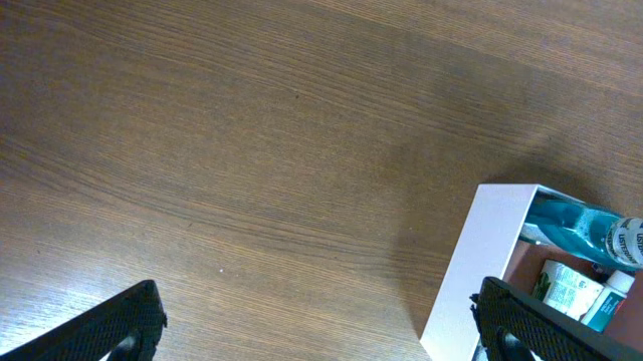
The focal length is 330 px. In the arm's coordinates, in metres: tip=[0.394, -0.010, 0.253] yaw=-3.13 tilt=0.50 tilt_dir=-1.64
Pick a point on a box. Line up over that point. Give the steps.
Box: at (489, 254)
Spot straight below the gripper: (311, 222)
Offset right in the image: about 0.163 m
Offset up in the image: about -0.023 m
Image right, in the arm's axes = (cos(yaw), sin(yaw)) = (cos(-3.13), sin(-3.13)) = (-1.000, -0.012)
Image up, in the arm's axes = (-sin(yaw), cos(yaw)) = (0.012, -1.000)
Move = offset right * image right + offset up * image up = 0.163 * (-1.000, -0.012) + (-0.023) * (0.012, -1.000) = (-0.163, 0.021) m
New position = tip + move = (0.394, -0.010) + (-0.163, 0.021) = (0.231, 0.011) m
Distance to move = sqrt((-0.163)^2 + 0.021^2) = 0.164 m
Lined up before the move (within 0.02 m)? 0.164 >= 0.02, so no
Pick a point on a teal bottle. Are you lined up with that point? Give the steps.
Teal bottle: at (590, 231)
Spot straight below the gripper: (311, 222)
Offset right in the image: about 0.195 m
Offset up in the image: about 0.006 m (measured parallel to the ground, though from here the point appears below the landing spot)
Image right, in the arm's axes = (cos(yaw), sin(yaw)) = (cos(-3.13), sin(-3.13)) = (-1.000, -0.012)
Image up, in the arm's axes = (-sin(yaw), cos(yaw)) = (0.012, -1.000)
Move = offset right * image right + offset up * image up = 0.195 * (-1.000, -0.012) + 0.006 * (0.012, -1.000) = (-0.195, -0.008) m
New position = tip + move = (0.394, -0.010) + (-0.195, -0.008) = (0.199, -0.018) m
Distance to move = sqrt((-0.195)^2 + (-0.008)^2) = 0.195 m
Lined up (within 0.02 m)? 0.195 >= 0.02, so no
